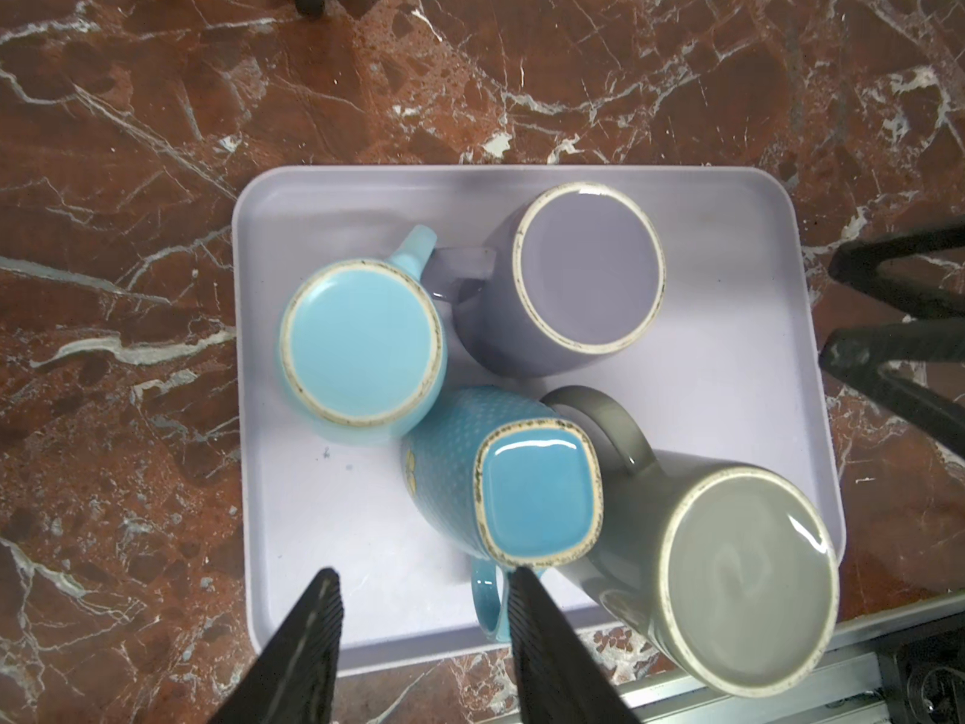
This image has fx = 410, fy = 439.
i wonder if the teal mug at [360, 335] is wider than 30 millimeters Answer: Yes.
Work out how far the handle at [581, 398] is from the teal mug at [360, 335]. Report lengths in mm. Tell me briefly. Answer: 112 millimeters
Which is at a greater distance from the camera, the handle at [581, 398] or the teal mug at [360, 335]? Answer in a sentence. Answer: The handle, it's more distant.
